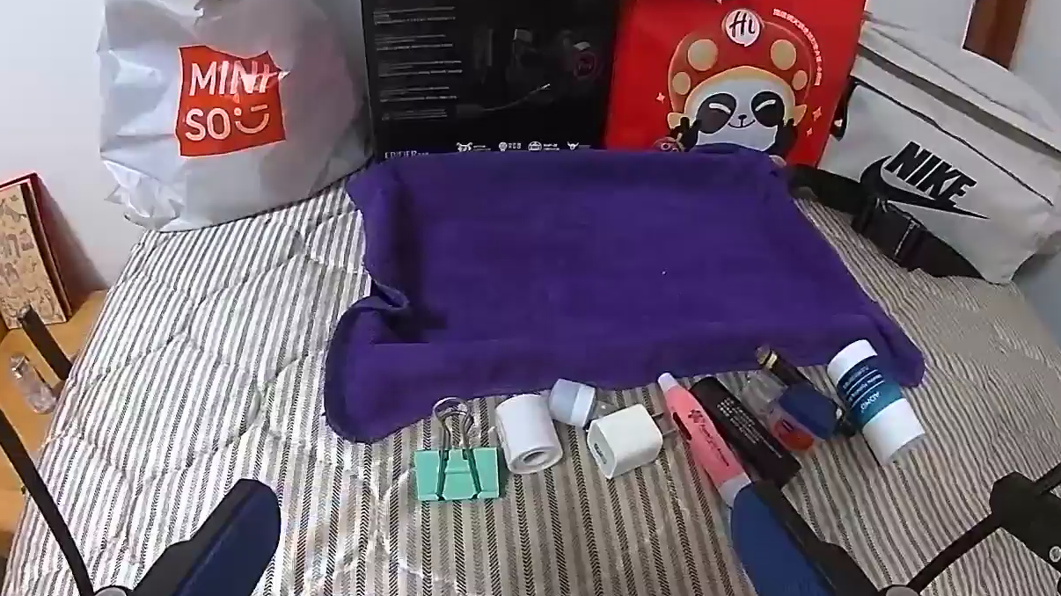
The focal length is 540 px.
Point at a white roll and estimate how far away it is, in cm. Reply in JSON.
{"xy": [527, 435], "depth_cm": 26.2}
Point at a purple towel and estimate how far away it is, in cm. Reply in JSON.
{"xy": [517, 272], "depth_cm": 37.0}
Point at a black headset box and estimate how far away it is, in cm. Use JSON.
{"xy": [493, 7], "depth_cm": 37.1}
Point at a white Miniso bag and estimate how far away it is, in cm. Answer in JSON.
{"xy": [230, 98], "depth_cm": 32.2}
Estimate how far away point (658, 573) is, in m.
0.233
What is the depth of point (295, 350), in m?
0.327
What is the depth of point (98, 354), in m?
0.317
